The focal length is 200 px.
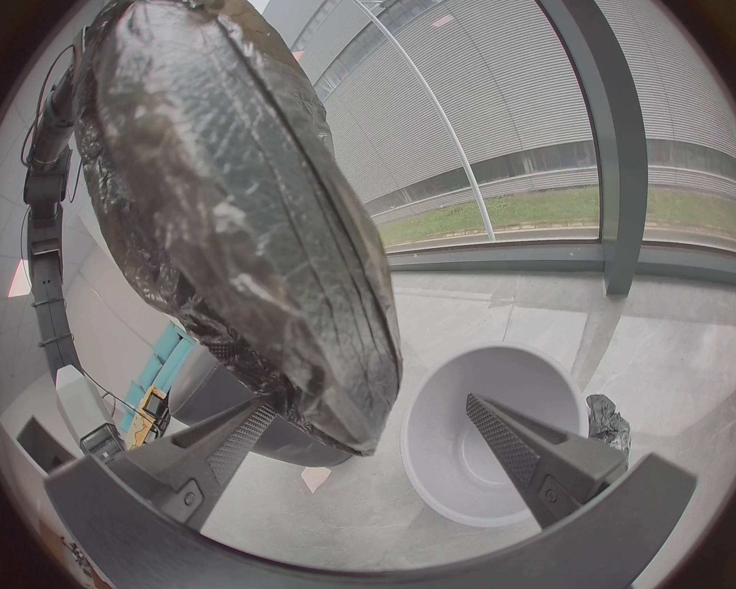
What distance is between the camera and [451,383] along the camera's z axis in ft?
0.967

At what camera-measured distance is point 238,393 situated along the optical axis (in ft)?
0.935

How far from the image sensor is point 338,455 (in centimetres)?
43.3

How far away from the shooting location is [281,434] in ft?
1.085

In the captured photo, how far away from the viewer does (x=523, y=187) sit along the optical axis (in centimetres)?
44.8

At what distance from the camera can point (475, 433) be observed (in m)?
0.360

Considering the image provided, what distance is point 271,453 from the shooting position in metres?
0.323

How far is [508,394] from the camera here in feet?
0.945

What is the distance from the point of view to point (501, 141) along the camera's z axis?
0.395 meters
